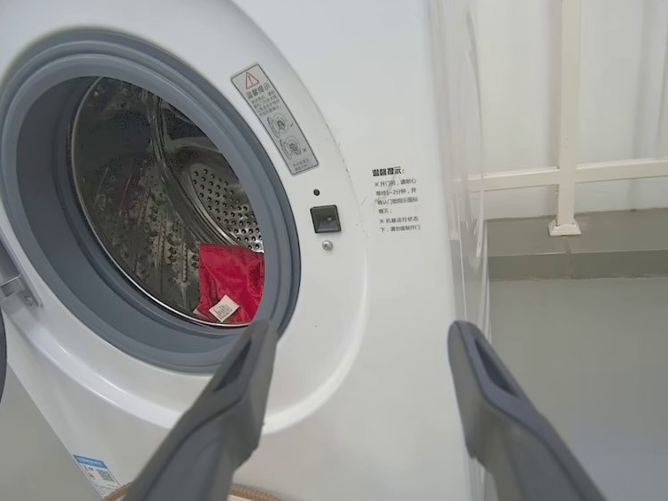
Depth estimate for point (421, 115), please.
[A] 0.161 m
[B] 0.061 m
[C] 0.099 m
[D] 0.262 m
D
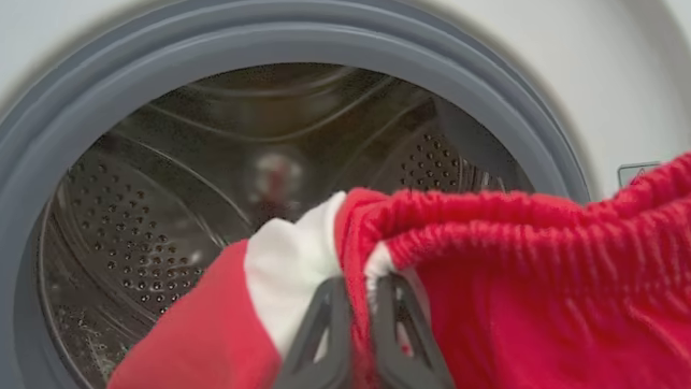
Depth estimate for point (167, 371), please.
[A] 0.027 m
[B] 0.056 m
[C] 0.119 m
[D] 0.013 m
C
